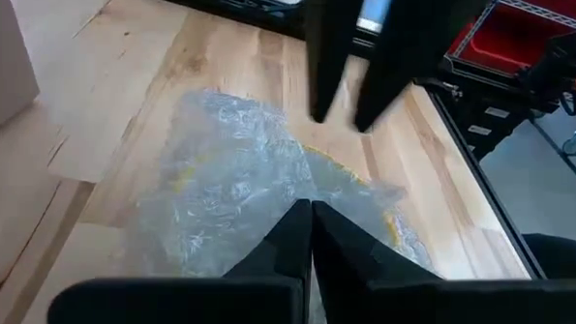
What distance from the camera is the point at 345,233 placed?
0.078 metres

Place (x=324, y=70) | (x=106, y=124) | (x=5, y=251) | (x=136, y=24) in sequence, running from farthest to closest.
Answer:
1. (x=136, y=24)
2. (x=106, y=124)
3. (x=5, y=251)
4. (x=324, y=70)

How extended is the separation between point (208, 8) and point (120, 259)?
0.351 m

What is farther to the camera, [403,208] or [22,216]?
[403,208]

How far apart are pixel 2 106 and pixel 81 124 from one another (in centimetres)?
4.6

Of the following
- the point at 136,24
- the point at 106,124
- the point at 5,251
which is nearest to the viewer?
the point at 5,251

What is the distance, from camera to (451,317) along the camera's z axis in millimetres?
36

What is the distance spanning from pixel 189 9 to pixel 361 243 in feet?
1.391

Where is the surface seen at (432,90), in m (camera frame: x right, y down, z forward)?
(0.214, -0.106, 0.465)

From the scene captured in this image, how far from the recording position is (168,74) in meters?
0.301

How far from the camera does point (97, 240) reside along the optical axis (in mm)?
183

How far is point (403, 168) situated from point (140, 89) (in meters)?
0.259

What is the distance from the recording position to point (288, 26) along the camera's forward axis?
436 mm

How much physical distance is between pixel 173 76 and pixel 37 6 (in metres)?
0.155

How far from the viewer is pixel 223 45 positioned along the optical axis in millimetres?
370

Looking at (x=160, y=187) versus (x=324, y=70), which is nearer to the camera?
(x=324, y=70)

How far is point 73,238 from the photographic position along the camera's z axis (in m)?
0.178

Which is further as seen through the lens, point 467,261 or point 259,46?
point 259,46

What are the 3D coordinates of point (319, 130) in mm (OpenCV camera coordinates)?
(32, -33, 321)

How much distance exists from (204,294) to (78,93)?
274 mm

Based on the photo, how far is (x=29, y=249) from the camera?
0.166 metres

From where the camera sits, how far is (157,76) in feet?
0.958

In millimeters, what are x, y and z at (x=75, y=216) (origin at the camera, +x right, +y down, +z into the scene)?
(-128, 33, 186)
